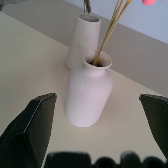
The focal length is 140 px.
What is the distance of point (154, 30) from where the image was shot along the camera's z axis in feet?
2.198

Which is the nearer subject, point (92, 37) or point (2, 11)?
point (92, 37)

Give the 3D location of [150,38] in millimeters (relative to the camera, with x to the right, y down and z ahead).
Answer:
(357, -248, 734)

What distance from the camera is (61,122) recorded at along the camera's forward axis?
281mm

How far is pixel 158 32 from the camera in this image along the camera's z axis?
66.5cm

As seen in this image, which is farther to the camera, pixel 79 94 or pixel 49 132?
pixel 79 94

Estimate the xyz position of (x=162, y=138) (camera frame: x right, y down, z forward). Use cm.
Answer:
(4.4, 3.1, 7.5)

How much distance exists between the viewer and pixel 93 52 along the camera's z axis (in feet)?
0.749

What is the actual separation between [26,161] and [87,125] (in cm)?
22.7

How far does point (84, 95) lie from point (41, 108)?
151mm

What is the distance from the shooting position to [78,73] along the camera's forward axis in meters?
0.219

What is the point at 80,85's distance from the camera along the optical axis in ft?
0.715

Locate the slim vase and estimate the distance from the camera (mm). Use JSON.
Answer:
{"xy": [83, 39], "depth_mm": 323}

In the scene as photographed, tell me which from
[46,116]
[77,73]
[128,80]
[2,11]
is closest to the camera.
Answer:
[46,116]

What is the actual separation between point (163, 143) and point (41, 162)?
67 mm

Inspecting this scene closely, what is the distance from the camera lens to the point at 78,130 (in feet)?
0.908

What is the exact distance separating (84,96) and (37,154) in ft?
0.523

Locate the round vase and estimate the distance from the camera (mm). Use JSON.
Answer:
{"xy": [87, 92], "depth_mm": 220}

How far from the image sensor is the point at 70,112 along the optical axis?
26.7cm
